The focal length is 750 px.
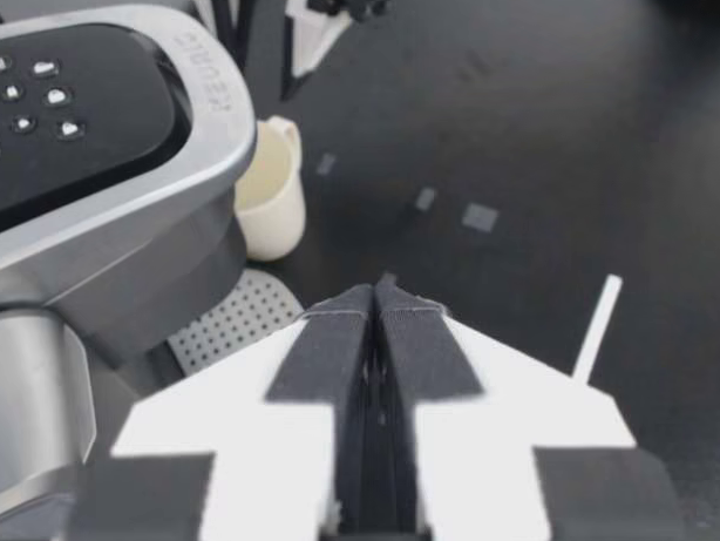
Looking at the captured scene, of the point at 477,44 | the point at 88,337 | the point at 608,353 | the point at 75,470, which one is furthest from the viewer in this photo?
the point at 477,44

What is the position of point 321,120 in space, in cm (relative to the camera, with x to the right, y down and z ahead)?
(-3.2, -12.5, 62.2)

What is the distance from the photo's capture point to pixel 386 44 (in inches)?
25.50

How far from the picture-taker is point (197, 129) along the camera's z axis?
10.62 inches

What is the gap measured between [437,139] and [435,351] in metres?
0.531

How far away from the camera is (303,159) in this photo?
0.608 metres

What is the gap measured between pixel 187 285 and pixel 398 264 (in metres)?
0.261

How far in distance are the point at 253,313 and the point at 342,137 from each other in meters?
0.175

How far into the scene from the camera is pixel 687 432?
48.6 centimetres

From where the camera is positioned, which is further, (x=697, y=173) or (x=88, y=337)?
(x=697, y=173)

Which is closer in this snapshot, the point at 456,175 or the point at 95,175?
the point at 95,175

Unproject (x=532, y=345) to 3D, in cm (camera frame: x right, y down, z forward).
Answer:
(12.1, 5.3, 52.2)

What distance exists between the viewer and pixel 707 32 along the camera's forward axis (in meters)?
0.618

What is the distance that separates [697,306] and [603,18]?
26.9 cm

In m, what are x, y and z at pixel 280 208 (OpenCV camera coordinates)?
(-0.054, -0.043, 0.514)

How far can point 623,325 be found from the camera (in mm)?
520

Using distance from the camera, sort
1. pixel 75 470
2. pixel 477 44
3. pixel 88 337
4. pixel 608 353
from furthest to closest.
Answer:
pixel 477 44 > pixel 608 353 > pixel 88 337 > pixel 75 470

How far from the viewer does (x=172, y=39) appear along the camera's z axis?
29.1 cm

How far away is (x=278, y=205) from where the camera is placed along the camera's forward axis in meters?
0.510

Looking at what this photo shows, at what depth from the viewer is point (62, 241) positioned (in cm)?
24.6

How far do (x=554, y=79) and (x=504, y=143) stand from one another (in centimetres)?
7.6

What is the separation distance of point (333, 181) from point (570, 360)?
0.228 meters

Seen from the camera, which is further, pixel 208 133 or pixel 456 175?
pixel 456 175
